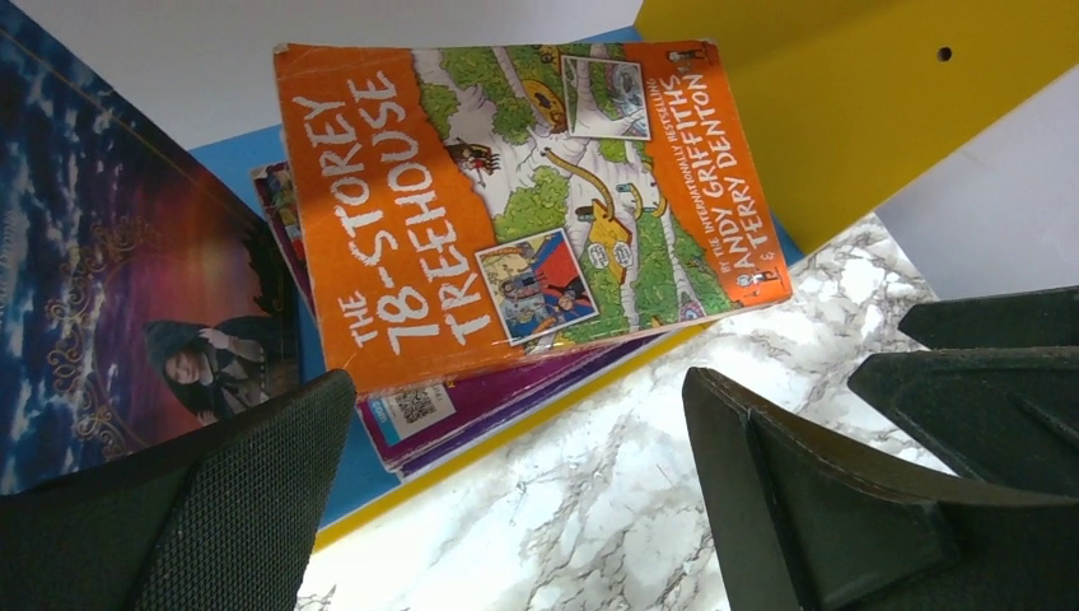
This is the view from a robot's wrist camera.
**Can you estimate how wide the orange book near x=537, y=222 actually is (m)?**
about 0.131 metres

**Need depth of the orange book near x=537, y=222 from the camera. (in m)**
about 0.220 metres

